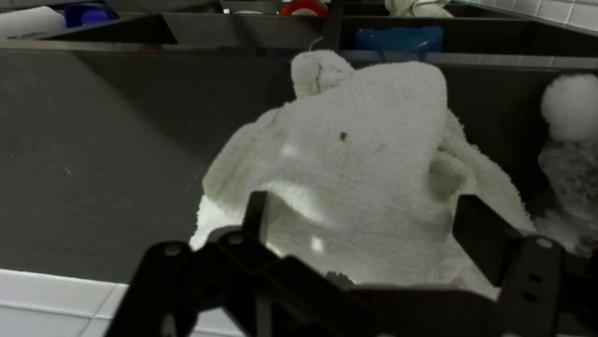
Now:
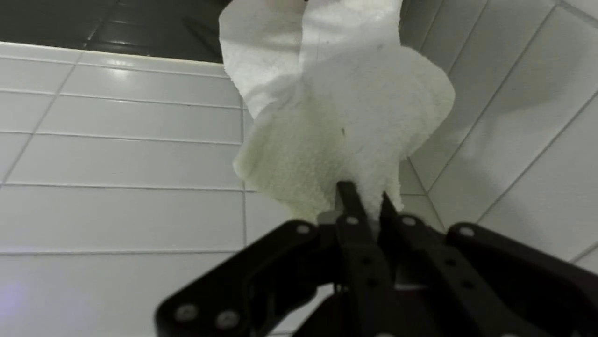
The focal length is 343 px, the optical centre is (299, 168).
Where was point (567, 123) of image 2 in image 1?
out of view
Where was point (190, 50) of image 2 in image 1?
hidden
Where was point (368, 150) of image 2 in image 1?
moved
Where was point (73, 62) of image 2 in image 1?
[94, 310]
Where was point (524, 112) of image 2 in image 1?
out of view
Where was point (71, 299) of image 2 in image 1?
out of view
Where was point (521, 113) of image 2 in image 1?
out of view
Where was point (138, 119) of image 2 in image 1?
out of view
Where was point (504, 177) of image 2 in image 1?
out of view
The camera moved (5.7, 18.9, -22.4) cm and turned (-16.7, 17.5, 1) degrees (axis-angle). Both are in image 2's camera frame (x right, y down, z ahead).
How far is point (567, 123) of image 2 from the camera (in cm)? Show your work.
In image 1: out of view, so can't triangulate
Depth ≈ 25.1 cm
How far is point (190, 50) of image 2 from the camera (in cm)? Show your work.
In image 1: hidden, so can't triangulate
Depth ≈ 51.4 cm
